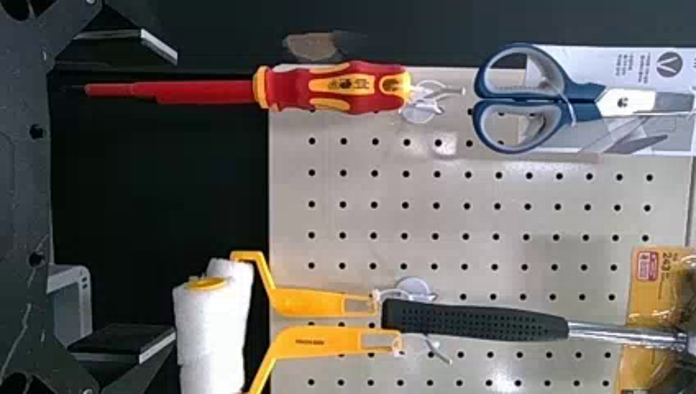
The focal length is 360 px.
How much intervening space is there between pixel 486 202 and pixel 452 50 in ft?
0.541

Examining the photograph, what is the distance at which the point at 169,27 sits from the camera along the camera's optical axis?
0.375 metres

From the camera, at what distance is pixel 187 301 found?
242 mm

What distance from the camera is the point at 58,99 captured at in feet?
1.219

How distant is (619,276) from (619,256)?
20 millimetres

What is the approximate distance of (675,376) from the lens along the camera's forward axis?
257 mm

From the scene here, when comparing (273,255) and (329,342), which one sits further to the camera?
(273,255)

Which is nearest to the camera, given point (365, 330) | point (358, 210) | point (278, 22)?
point (365, 330)

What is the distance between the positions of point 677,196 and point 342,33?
36.9cm

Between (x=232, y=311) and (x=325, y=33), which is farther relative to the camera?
(x=325, y=33)

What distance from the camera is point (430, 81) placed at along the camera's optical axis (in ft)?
1.062

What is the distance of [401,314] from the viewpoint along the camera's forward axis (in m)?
0.269

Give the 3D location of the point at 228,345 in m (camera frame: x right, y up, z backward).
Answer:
(-0.089, -0.111, -0.262)

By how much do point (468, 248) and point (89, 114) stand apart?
16.25 inches

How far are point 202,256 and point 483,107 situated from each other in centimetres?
30.5

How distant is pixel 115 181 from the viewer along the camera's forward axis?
0.374 m

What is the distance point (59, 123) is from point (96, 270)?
16.0 centimetres

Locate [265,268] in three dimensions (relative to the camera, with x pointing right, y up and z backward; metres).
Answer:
(-0.073, -0.064, -0.313)

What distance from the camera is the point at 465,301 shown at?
0.344 meters

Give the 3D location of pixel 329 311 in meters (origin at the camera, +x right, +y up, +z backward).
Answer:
(-0.018, -0.108, -0.333)

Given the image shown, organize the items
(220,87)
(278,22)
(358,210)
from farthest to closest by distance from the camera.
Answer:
(278,22) → (358,210) → (220,87)

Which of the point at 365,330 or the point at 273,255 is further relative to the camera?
the point at 273,255

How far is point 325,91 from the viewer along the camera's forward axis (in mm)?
228
